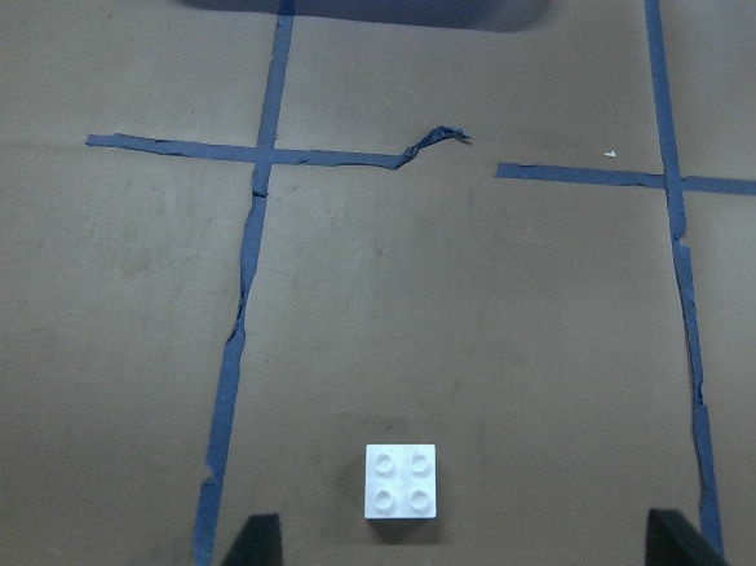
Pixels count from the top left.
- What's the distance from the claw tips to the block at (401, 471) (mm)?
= 111
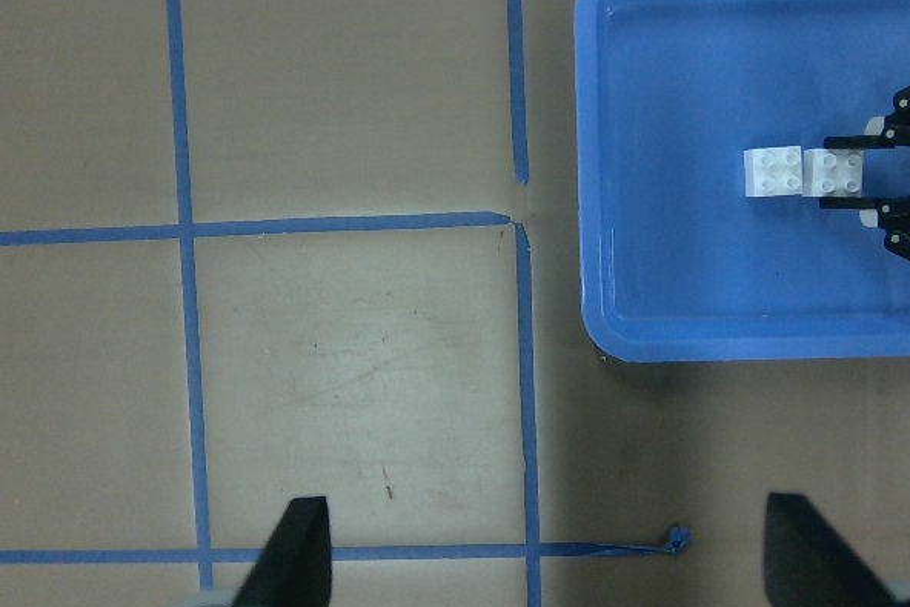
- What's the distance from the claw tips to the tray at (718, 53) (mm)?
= 403
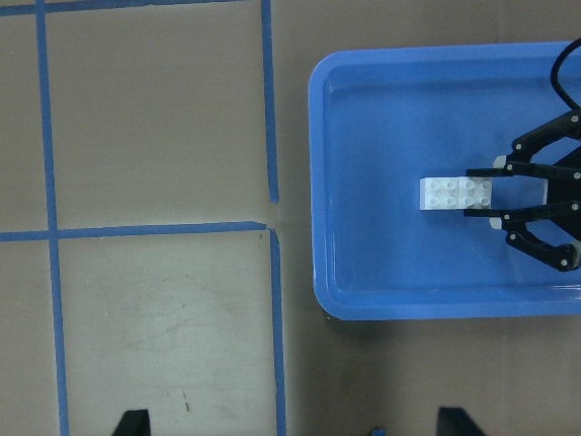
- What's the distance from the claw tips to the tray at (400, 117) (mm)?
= 402
